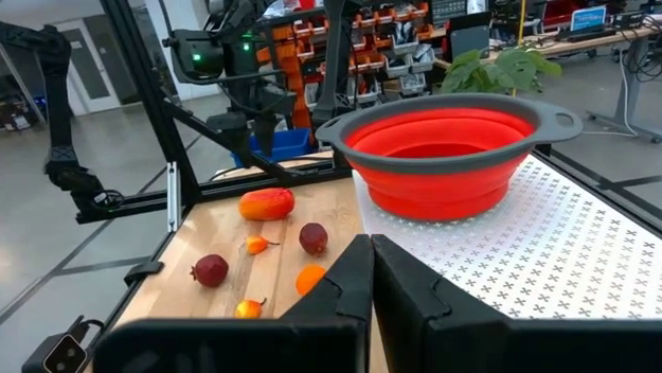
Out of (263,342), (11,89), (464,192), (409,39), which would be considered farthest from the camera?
(11,89)

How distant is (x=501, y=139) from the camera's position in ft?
1.194

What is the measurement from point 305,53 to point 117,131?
4.226 meters

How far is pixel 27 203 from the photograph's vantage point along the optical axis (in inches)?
138.94

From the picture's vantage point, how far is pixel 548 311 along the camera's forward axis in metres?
0.216

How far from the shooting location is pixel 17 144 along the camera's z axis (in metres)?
5.232

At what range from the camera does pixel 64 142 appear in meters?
0.750

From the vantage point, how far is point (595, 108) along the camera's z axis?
3.080 m

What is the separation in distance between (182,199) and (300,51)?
6.309 feet

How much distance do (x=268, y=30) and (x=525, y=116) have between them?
267.5 cm

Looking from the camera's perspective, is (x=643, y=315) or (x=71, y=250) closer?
(x=643, y=315)

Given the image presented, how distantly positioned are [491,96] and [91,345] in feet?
1.912

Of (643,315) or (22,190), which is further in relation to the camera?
(22,190)

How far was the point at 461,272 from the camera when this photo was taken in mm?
260

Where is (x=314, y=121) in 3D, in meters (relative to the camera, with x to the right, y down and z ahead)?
(-0.035, -0.135, 0.712)

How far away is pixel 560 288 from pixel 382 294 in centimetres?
21.0

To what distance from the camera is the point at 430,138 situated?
41.7cm

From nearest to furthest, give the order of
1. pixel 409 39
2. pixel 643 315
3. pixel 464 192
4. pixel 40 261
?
pixel 643 315, pixel 464 192, pixel 409 39, pixel 40 261

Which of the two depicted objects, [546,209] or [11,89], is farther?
[11,89]

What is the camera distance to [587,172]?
7.490ft

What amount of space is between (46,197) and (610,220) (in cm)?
462.6

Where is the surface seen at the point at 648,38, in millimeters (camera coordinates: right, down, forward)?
(2125, -988, 2249)

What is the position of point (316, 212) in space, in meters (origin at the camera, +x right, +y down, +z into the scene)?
(-0.028, 0.050, 0.659)
